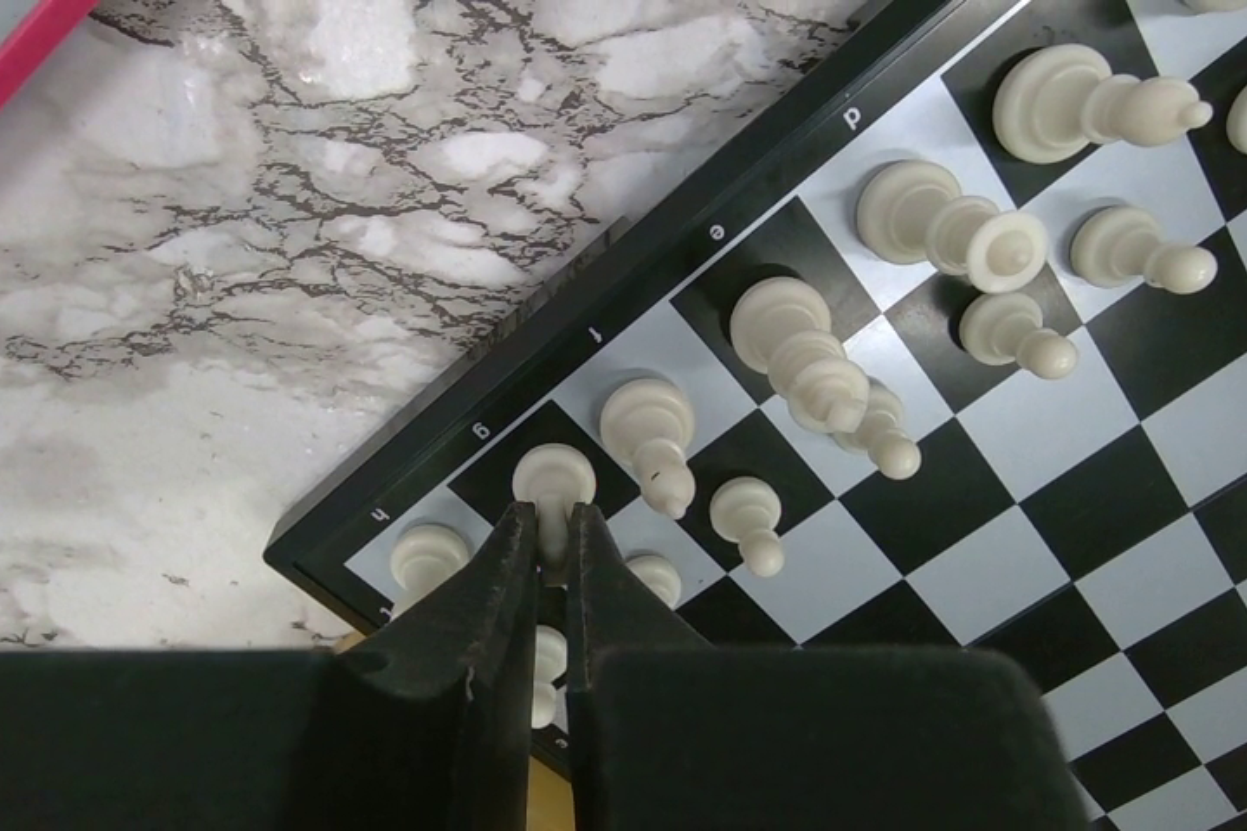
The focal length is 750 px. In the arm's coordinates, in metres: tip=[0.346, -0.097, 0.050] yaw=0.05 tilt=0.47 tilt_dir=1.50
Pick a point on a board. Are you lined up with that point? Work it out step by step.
Board: at (1091, 544)
Spot straight below the gripper: (554, 485)
Error right in the picture ≈ 0.133 m
Error up in the picture ≈ -0.025 m
Picture right, in the arm's axes = (cos(yaw), sin(yaw)) = (cos(0.05), sin(0.05)) = (0.999, 0.050)
Picture up, in the arm's axes = (-sin(yaw), cos(yaw)) = (-0.050, 0.999)
Move = error right · picture right + error up · picture up = 0.133 · (0.999, 0.050) + (-0.025) · (-0.050, 0.999) = (0.134, -0.018) m
Goal = tip + move = (0.346, -0.097) + (0.134, -0.018) = (0.480, -0.115) m
Length of the move = √(0.134² + (-0.018)²) = 0.135 m
Lined up (within 0.02 m)? 0.135 ≥ 0.02, so no
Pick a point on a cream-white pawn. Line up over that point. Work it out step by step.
Cream-white pawn: at (1005, 336)
Spot straight below the gripper: (554, 485)
Error right in the picture ≈ 0.091 m
Error up in the picture ≈ 0.034 m
Picture right, in the arm's axes = (cos(yaw), sin(yaw)) = (cos(0.05), sin(0.05)) = (0.999, 0.050)
Picture up, in the arm's axes = (-sin(yaw), cos(yaw)) = (-0.050, 0.999)
Move = error right · picture right + error up · picture up = 0.091 · (0.999, 0.050) + 0.034 · (-0.050, 0.999) = (0.089, 0.039) m
Goal = tip + move = (0.346, -0.097) + (0.089, 0.039) = (0.435, -0.058) m
Length of the move = √(0.089² + 0.039²) = 0.097 m
Lined up before the move (within 0.02 m)? 0.097 ≥ 0.02, so no
